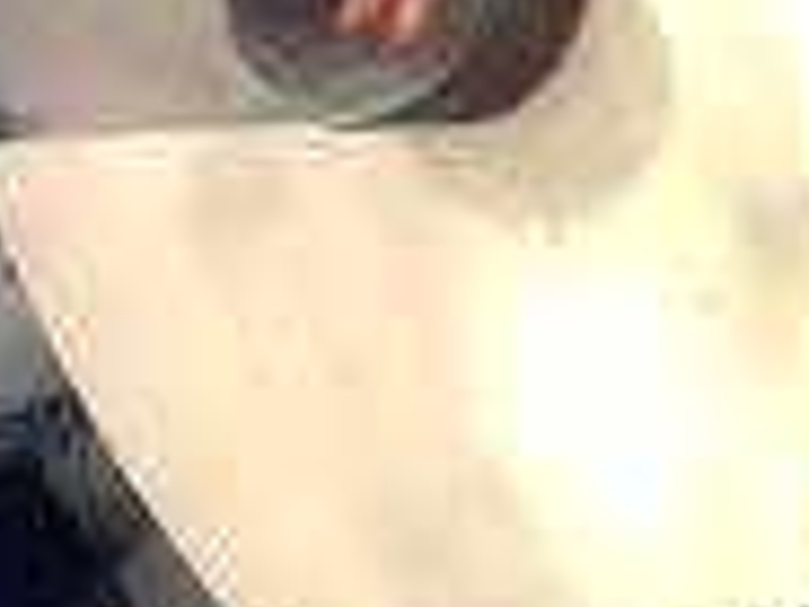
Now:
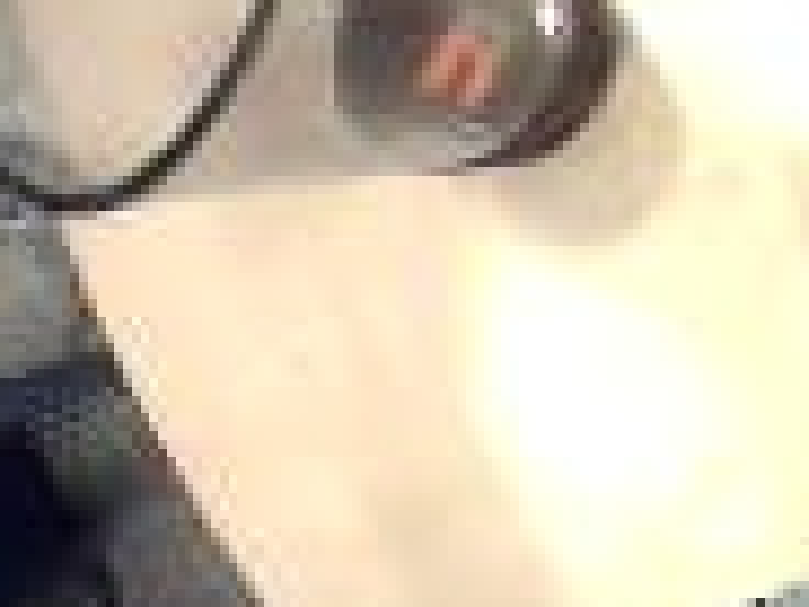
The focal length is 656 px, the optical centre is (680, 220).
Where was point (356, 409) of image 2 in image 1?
[331, 420]
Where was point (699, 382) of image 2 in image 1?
[716, 364]
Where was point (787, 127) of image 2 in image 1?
[799, 58]
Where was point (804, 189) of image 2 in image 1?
out of view
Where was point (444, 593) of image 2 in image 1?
out of view
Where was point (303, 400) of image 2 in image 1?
[273, 414]
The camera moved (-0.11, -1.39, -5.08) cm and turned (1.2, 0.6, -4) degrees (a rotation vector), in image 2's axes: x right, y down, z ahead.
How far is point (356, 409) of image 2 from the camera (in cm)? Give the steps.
Same point in image 1: (331, 420)
Lens distortion: too large to triangulate
Estimated depth ≈ 36.5 cm
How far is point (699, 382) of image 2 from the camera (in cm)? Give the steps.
Same point in image 1: (716, 364)
Lens distortion: small
With the camera's turn undone = (716, 364) rotated by (-1.2, -0.6, 4) degrees = (699, 380)
Parallax in y = 380 − 382 = -2 px, too small to triangulate
Estimated depth ≈ 34.9 cm
